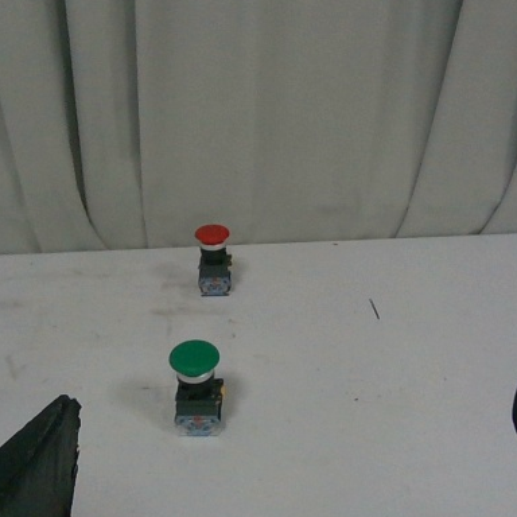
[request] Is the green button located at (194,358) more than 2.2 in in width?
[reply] no
